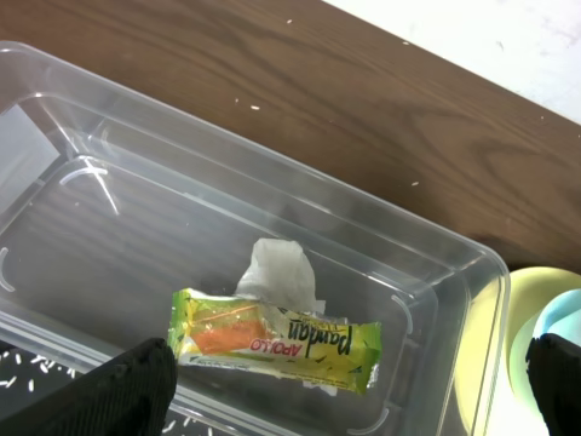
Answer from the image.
(1) Do you know how wide the green-and-orange wrapper seen at column 231, row 332 is (cm)? Digits only.
Solution: 4
(2) What's the physical length of the green-and-orange wrapper seen at column 231, row 332 (cm)? Digits only.
Solution: 13
(3) How far is the green-and-orange wrapper seen at column 231, row 332 from where the picture was taken (cm)? Digits only.
Solution: 24
